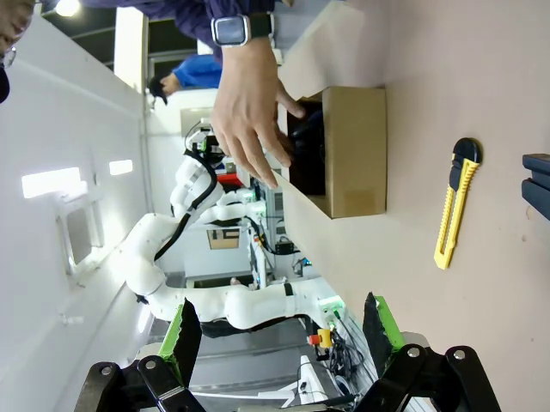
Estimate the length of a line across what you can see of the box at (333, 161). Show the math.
Physical size ≈ 18.3 cm
Edge pixels: (333, 87), (333, 217)
Size in the image = 217 − 87 = 130 px
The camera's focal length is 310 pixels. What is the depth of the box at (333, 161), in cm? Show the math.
Depth = focal length × physical size / size in the image = 310 × 18.3 / 130 = 43.6 cm
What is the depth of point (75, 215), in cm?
262.7
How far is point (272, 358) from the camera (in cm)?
389.9
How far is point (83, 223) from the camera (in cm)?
281.0
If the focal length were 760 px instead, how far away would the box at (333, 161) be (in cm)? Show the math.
Depth = focal length × physical size / size in the image = 760 × 18.3 / 130 = 107.0 cm
